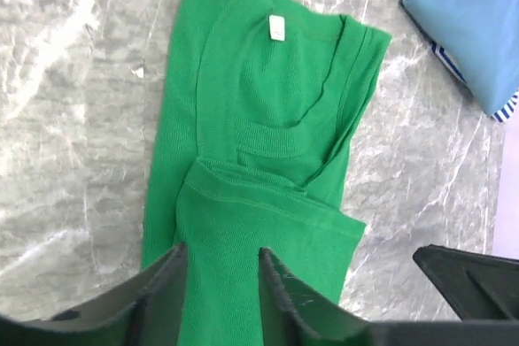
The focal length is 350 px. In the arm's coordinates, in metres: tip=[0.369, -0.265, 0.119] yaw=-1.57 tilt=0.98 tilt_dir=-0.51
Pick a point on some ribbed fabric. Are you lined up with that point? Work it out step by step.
Ribbed fabric: at (261, 112)
Spot straight below the gripper: (137, 229)
Gap right in the image ≈ 0.093 m
Gap up in the image ≈ 0.087 m
Image right, in the arm's axes = (cos(yaw), sin(yaw)) = (cos(-1.57), sin(-1.57)) = (0.001, -1.000)
Image up, in the arm's axes = (-sin(yaw), cos(yaw)) = (1.000, 0.001)
Move = gap right * image right + gap up * image up = 0.093 * (0.001, -1.000) + 0.087 * (1.000, 0.001) = (0.087, -0.093) m
New position = tip + move = (0.369, -0.265) + (0.087, -0.093) = (0.456, -0.358) m
Distance to move = sqrt(0.087^2 + (-0.093)^2) = 0.127 m
Lined up (within 0.02 m)? 0.127 >= 0.02, so no
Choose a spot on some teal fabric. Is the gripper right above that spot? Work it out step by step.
Teal fabric: at (478, 29)
Spot straight below the gripper: (137, 229)
Gap right in the image ≈ 0.362 m
Gap up in the image ≈ 0.206 m
Image right, in the arm's axes = (cos(yaw), sin(yaw)) = (cos(-1.57), sin(-1.57)) = (0.001, -1.000)
Image up, in the arm's axes = (-sin(yaw), cos(yaw)) = (1.000, 0.001)
Move = gap right * image right + gap up * image up = 0.362 * (0.001, -1.000) + 0.206 * (1.000, 0.001) = (0.206, -0.362) m
New position = tip + move = (0.369, -0.265) + (0.206, -0.362) = (0.575, -0.627) m
Distance to move = sqrt(0.206^2 + (-0.362)^2) = 0.417 m
Lined up (within 0.02 m)? 0.417 >= 0.02, so no
